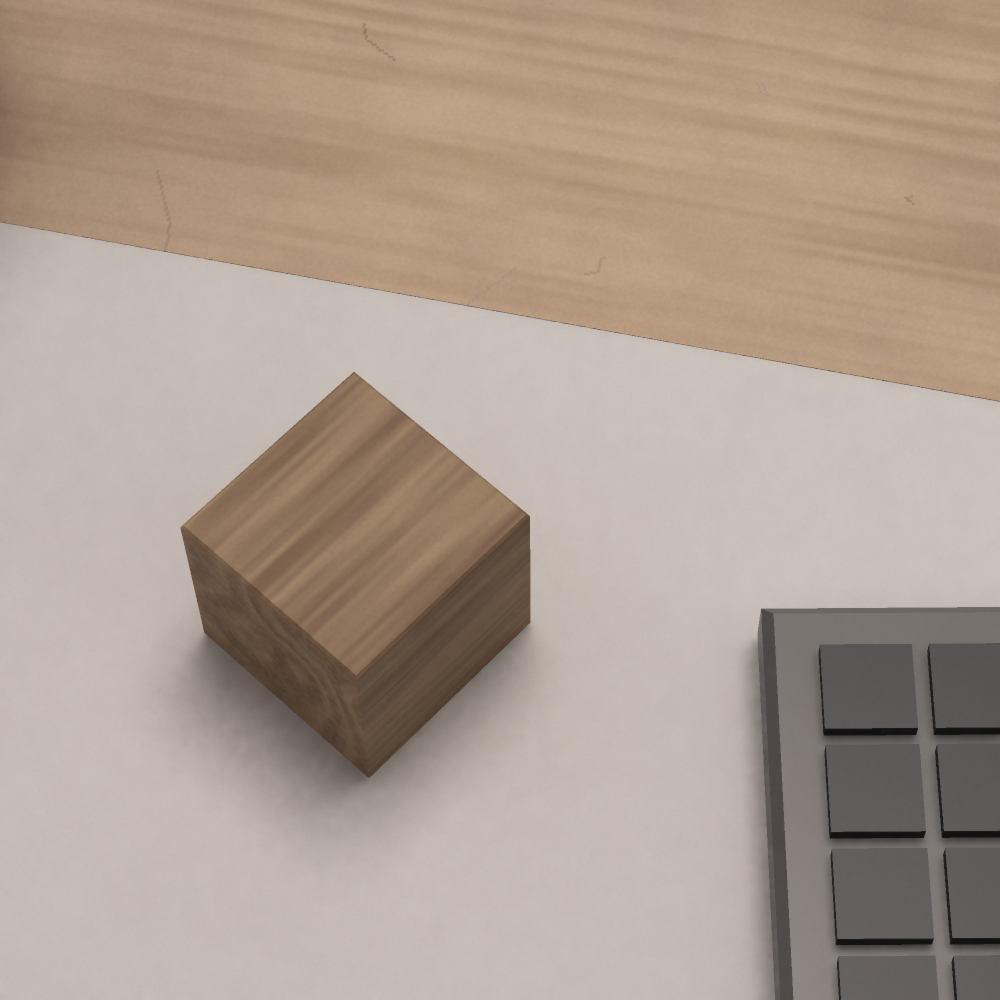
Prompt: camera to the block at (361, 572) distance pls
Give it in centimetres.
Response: 49.6

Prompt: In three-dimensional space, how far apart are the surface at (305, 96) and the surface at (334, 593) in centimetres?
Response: 13.9

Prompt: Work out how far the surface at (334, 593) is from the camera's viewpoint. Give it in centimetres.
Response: 49.4

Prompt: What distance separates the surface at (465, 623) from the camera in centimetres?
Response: 51.0

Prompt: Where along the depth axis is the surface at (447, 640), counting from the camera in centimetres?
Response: 50.9

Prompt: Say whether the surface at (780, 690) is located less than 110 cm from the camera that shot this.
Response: Yes

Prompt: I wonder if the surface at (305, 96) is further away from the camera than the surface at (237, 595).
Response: Yes

